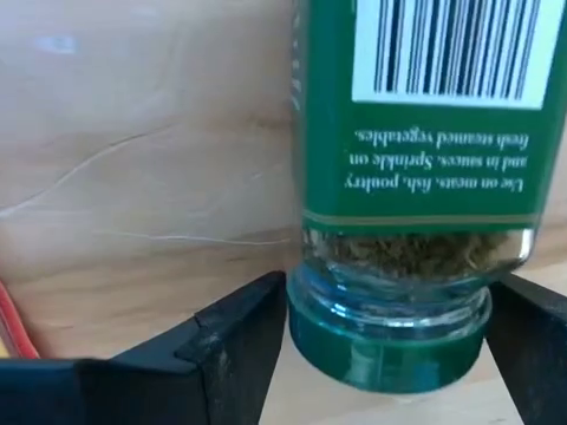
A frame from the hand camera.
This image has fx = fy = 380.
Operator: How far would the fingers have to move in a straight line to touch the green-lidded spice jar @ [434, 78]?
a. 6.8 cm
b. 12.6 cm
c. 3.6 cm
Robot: a
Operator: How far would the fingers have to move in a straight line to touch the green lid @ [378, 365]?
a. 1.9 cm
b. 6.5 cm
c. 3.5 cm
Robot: c
